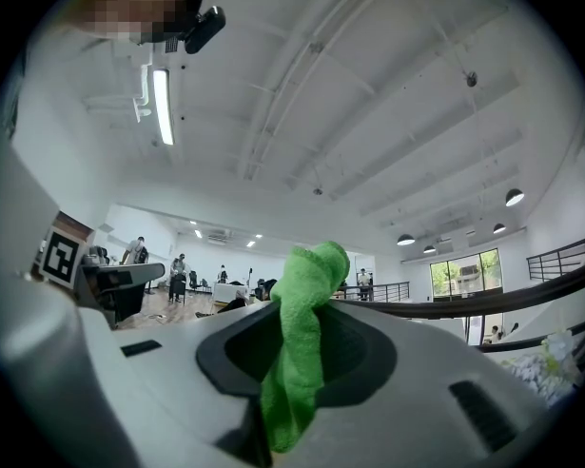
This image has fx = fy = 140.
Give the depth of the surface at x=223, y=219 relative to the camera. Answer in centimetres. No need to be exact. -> 291 cm.
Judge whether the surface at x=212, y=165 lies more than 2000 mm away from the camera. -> Yep.
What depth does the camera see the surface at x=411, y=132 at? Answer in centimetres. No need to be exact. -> 187 cm.
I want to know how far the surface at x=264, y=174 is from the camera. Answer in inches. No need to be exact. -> 131 in.
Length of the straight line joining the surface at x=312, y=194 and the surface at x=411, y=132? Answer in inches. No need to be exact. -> 115 in.
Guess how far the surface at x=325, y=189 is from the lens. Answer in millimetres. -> 3687 mm.
